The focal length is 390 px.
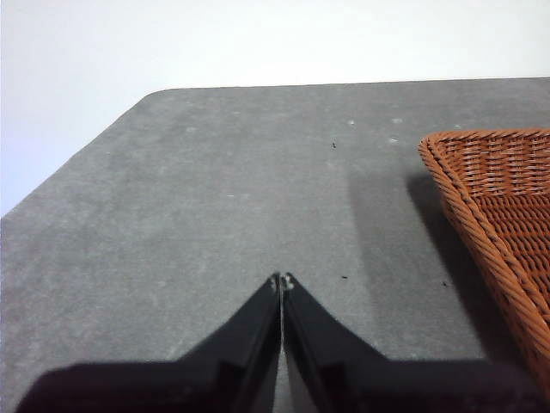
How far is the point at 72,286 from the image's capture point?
1.008 ft

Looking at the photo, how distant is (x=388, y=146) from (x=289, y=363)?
421 millimetres

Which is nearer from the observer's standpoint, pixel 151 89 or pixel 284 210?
pixel 284 210

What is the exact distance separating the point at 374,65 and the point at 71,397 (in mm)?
745

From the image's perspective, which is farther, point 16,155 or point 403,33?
point 16,155

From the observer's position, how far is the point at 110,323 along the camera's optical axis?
27.3 centimetres

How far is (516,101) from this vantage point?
602 millimetres

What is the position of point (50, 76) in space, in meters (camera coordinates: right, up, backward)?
(-0.440, 0.249, -0.746)

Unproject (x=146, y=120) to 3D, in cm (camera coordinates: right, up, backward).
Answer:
(-21.6, 13.9, -62.6)

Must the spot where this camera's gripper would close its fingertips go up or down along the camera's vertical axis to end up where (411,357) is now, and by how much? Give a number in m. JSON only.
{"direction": "down", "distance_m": 0.065}

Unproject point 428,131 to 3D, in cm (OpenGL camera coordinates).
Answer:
(19.7, 10.2, -52.6)

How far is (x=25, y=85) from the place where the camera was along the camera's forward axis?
752mm

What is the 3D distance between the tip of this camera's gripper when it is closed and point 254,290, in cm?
16.6

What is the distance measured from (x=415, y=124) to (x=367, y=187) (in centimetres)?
19.2

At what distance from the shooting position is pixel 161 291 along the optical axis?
298 millimetres

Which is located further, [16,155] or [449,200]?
[16,155]

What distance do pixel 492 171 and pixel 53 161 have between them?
826 mm

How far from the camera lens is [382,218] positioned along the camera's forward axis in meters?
0.365

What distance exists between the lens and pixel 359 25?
67.8 centimetres

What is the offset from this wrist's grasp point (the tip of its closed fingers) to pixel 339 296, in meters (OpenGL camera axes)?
(0.042, -0.038, -0.152)

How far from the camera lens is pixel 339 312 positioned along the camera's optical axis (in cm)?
27.2

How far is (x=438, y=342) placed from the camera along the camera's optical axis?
0.815 ft

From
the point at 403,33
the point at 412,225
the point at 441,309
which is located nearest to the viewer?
the point at 441,309

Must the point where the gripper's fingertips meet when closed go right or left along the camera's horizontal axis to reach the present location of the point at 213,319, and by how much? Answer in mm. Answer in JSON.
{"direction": "left", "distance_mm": 47}

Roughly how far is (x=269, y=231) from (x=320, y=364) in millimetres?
281

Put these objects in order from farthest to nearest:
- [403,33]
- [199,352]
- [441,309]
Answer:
[403,33], [441,309], [199,352]

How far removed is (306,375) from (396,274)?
232 millimetres
